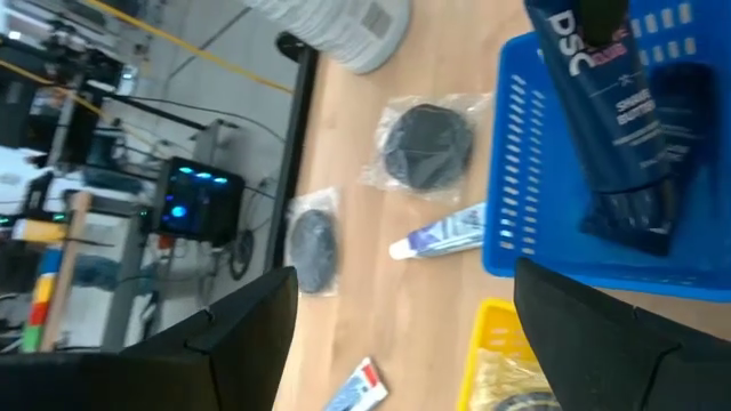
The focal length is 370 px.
closer to viewer pixel [530, 243] vs pixel [163, 242] ... Pixel [530, 243].
more distant of pixel [109, 97] / the dark tube at [618, 109] ... Pixel [109, 97].
range pixel [530, 243] to the dark tube at [618, 109] ... 11 centimetres.
